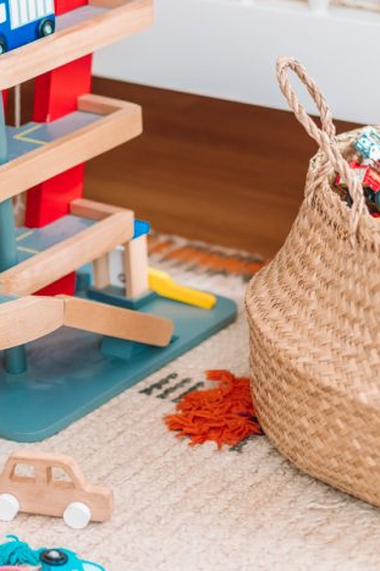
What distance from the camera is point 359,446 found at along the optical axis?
3.73ft

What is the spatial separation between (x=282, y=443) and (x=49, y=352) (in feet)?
1.01

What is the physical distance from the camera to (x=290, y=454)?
3.95ft

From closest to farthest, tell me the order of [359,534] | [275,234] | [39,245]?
[359,534], [39,245], [275,234]

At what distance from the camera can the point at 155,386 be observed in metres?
1.38

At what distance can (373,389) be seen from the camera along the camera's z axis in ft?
3.66

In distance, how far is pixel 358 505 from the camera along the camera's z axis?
1.18 metres

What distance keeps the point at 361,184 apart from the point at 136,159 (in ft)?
2.10

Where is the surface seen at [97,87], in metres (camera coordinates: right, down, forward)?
(-0.12, -0.26, 1.86)

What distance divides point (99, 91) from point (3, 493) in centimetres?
81

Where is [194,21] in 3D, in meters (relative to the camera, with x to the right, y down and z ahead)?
(0.01, -0.28, 1.50)

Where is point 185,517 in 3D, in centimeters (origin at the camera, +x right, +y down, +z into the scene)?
(0, 18, 117)

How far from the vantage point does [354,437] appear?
114 cm

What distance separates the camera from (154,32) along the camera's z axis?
1.53 metres

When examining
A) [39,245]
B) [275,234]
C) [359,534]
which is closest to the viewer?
[359,534]

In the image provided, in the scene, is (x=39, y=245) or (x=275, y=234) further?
(x=275, y=234)

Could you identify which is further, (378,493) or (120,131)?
(120,131)

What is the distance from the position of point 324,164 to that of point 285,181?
1.56 ft

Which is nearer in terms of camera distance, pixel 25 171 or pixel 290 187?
pixel 25 171

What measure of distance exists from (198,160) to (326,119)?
55cm

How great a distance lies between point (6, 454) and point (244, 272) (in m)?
0.43

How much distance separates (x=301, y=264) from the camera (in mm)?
1222

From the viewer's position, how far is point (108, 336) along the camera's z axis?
142 centimetres
